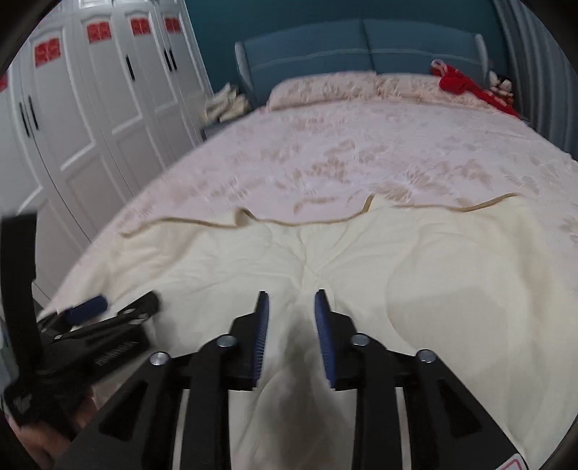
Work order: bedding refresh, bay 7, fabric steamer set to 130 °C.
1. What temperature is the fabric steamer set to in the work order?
130 °C
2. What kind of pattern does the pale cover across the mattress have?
It has a faded, mottled print in soft pinkish and beige tones.
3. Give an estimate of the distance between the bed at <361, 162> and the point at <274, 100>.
40.3 inches
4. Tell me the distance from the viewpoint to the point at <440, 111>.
26.8 inches
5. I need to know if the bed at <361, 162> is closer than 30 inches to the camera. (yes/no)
yes
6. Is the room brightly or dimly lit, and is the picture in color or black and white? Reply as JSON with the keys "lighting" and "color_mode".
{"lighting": "bright", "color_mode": "color"}
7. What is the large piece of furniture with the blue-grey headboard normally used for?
It is normally used for sleeping or resting on.
